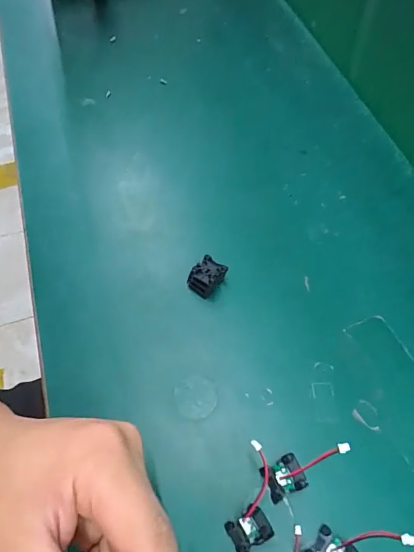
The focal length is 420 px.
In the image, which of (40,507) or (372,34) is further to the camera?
(372,34)

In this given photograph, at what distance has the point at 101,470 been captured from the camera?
0.514ft

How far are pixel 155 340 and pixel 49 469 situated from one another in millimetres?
148

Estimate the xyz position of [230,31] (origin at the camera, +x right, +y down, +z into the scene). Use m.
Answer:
(0.029, -0.294, 0.501)

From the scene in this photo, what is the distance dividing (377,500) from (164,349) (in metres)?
0.165

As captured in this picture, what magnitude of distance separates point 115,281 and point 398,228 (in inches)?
9.42

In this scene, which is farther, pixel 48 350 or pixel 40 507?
pixel 48 350

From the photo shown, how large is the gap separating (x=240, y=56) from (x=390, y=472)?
43.5 cm

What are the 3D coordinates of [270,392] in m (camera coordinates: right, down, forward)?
(0.043, 0.079, 0.284)

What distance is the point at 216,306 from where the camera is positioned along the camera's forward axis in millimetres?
318

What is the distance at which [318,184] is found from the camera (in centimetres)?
37.0

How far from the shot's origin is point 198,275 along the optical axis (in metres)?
0.310

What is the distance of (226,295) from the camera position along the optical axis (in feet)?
1.054

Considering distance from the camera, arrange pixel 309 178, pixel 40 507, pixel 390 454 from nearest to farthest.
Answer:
1. pixel 40 507
2. pixel 390 454
3. pixel 309 178

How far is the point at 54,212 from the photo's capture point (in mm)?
361

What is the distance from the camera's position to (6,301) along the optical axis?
1.199 meters

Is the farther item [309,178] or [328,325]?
[309,178]

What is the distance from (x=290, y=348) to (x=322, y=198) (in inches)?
5.63

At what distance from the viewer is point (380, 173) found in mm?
377

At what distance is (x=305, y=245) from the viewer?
341 millimetres

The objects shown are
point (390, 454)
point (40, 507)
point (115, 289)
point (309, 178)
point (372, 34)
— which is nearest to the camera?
point (40, 507)

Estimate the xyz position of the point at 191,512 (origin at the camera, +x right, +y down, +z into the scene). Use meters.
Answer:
(-0.009, 0.142, 0.250)

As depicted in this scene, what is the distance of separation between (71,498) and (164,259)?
0.682 ft
